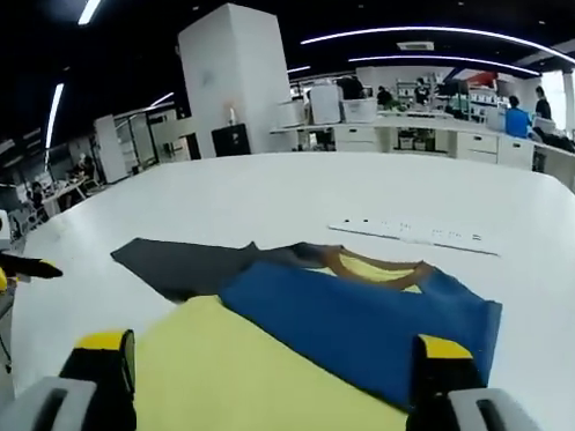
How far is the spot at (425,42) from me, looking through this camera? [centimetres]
380.3 centimetres, roughly.

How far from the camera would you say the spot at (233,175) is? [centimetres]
Maybe 86.8 centimetres.

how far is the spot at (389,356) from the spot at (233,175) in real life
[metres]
Around 0.798 metres.

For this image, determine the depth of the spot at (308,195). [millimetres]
It's roughly 560 millimetres from the lens.

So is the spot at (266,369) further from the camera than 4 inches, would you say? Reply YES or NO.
YES

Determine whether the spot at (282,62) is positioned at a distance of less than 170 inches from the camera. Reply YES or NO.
YES

